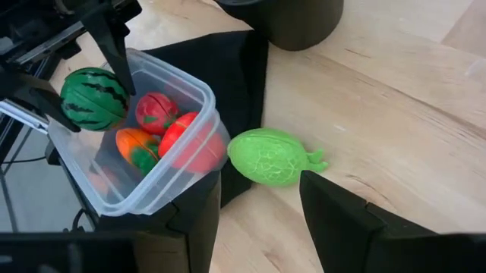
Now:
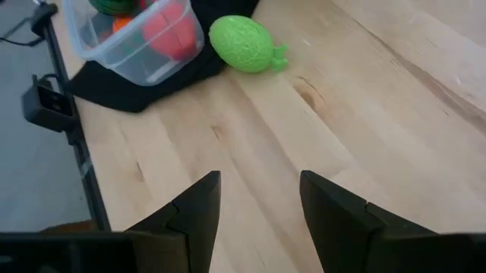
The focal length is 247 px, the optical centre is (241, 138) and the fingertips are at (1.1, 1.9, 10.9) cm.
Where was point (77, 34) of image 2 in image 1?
[104, 201]
